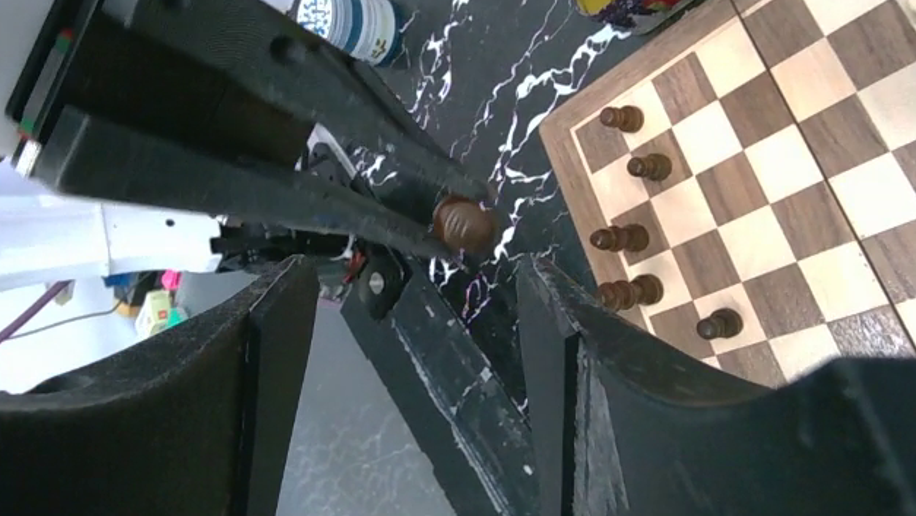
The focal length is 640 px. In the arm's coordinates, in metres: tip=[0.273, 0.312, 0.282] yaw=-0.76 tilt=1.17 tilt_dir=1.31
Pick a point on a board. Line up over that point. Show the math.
Board: pixel (848, 218)
Where the gripper would land: (793, 248)
Gap right in the picture ≈ 0.024 m
Gap up in the picture ≈ 0.014 m
Picture right, in the arm's axes = (cos(yaw), sin(yaw)) = (cos(-0.76), sin(-0.76)) = (0.725, -0.689)
Picture up, in the arm's axes = (-sin(yaw), cos(yaw)) = (0.689, 0.725)
Move = gap right · picture right + gap up · picture up = 0.024 · (0.725, -0.689) + 0.014 · (0.689, 0.725) = (0.027, -0.006) m
New position = tip + move = (0.273, 0.312) + (0.027, -0.006) = (0.300, 0.306) m
Distance to move = √(0.027² + (-0.006)²) = 0.028 m
Lined up before the move (within 0.02 m)? 0.028 ≥ 0.02, so no
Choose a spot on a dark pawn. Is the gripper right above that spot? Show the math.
Dark pawn: pixel (718, 325)
Where the gripper would land: (793, 248)
Gap right in the picture ≈ -0.030 m
Gap up in the picture ≈ -0.038 m
Picture right, in the arm's axes = (cos(yaw), sin(yaw)) = (cos(-0.76), sin(-0.76)) = (0.725, -0.689)
Picture up, in the arm's axes = (-sin(yaw), cos(yaw)) = (0.689, 0.725)
Move = gap right · picture right + gap up · picture up = -0.030 · (0.725, -0.689) + (-0.038) · (0.689, 0.725) = (-0.048, -0.007) m
New position = tip + move = (0.273, 0.312) + (-0.048, -0.007) = (0.225, 0.305) m
Distance to move = √((-0.048)² + (-0.007)²) = 0.049 m
Lined up (within 0.02 m)? 0.049 ≥ 0.02, so no
